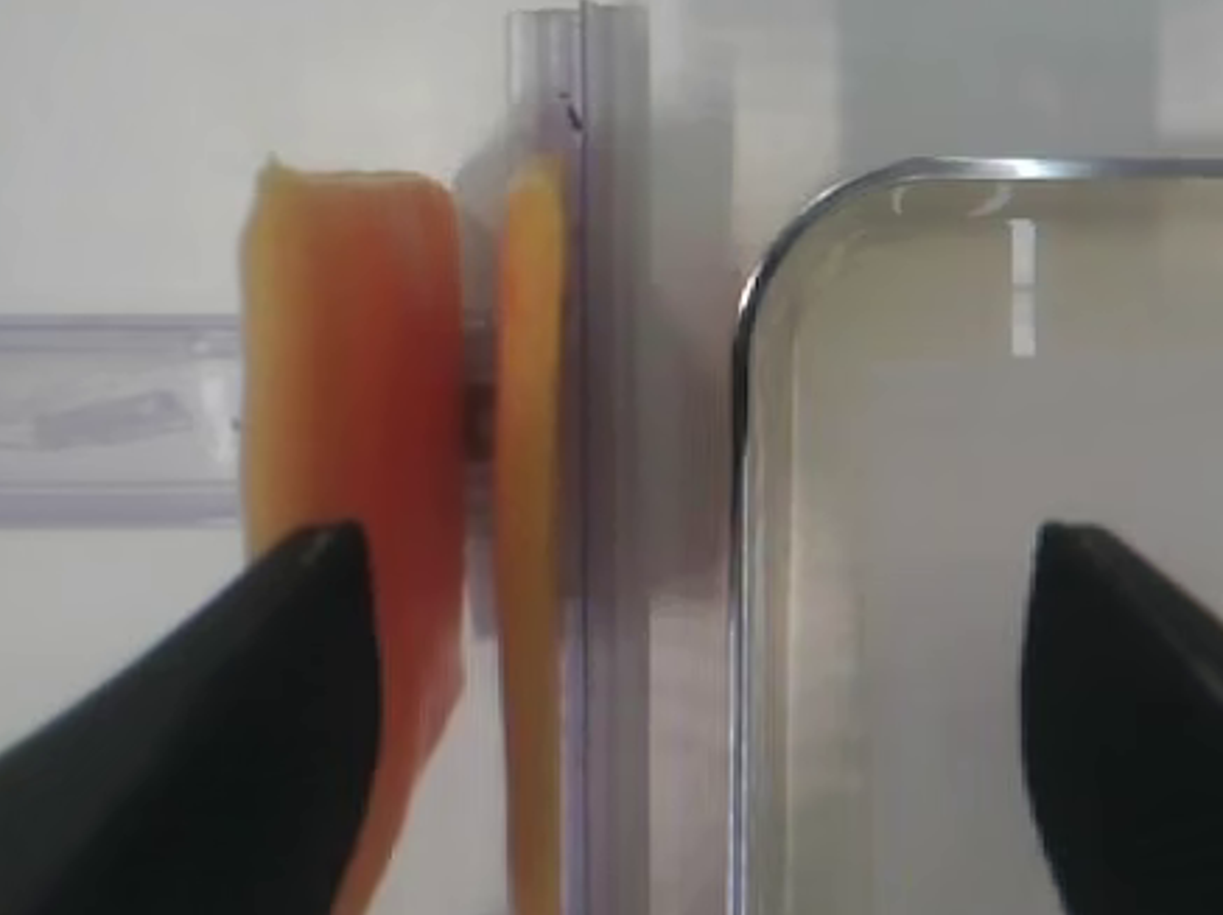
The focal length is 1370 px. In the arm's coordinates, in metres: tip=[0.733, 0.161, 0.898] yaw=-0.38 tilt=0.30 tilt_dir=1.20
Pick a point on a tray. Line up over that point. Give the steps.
Tray: pixel (759, 493)
Going straight down, the gripper lands at: (695, 382)
Error right in the image ≈ 0.011 m
Error up in the image ≈ -0.018 m
Image right, in the arm's axes = (cos(yaw), sin(yaw)) = (cos(-0.38), sin(-0.38)) = (0.929, -0.371)
Image up, in the arm's axes = (-sin(yaw), cos(yaw)) = (0.371, 0.929)
Move = error right × image right + error up × image up = 0.011 × (0.929, -0.371) + (-0.018) × (0.371, 0.929) = (0.004, -0.021) m
Goal = tip + move = (0.733, 0.161) + (0.004, -0.021) = (0.737, 0.140) m
Length of the move = √(0.004² + (-0.021)²) = 0.021 m
Lined up to begin with (within 0.02 m)? 0.021 ≥ 0.02, so no
